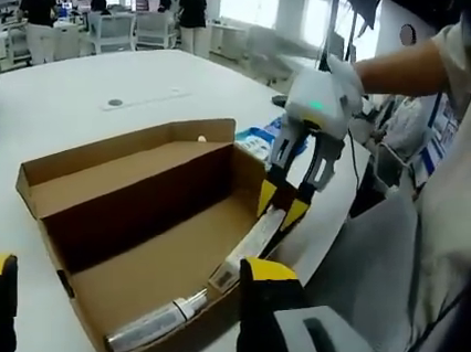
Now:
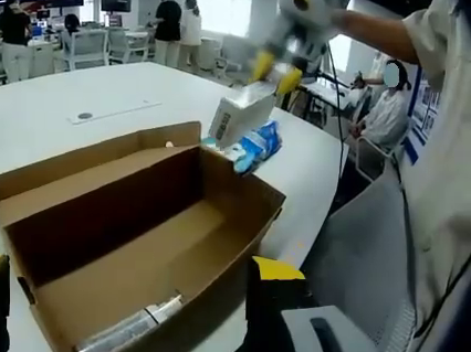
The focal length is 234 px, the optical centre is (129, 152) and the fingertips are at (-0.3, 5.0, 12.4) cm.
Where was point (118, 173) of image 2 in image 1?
[156, 167]
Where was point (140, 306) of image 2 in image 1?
[169, 298]
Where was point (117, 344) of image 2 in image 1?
[146, 334]
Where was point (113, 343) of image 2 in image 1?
[142, 333]
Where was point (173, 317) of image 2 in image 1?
[198, 311]
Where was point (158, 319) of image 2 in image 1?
[185, 312]
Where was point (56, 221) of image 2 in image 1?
[93, 212]
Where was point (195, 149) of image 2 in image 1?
[229, 146]
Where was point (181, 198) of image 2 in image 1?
[211, 193]
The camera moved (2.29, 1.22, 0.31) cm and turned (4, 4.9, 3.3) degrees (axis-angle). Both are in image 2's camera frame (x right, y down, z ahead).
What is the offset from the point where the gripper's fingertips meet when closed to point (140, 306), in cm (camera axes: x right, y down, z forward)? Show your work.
Same point in image 1: (169, 298)
Lens distortion: too large to triangulate
Depth ≈ 21.4 cm
Right of the camera ≈ 1.2 cm
Down from the camera ≈ 16.8 cm
Offset = (right, down, depth) - fingertips = (1.2, 16.8, 21.4) - (-0.3, 5.0, 12.4) = (1.5, 11.8, 9.0) cm
Is that point where the fingertips would close? no
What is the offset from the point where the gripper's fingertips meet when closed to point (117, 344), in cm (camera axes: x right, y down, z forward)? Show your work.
Same point in image 1: (146, 334)
Lens distortion: too large to triangulate
Depth ≈ 15.6 cm
Right of the camera ≈ -1.0 cm
Down from the camera ≈ 17.3 cm
Offset = (right, down, depth) - fingertips = (-1.0, 17.3, 15.6) - (-0.3, 5.0, 12.4) = (-0.7, 12.3, 3.2) cm
Is that point where the fingertips would close? no
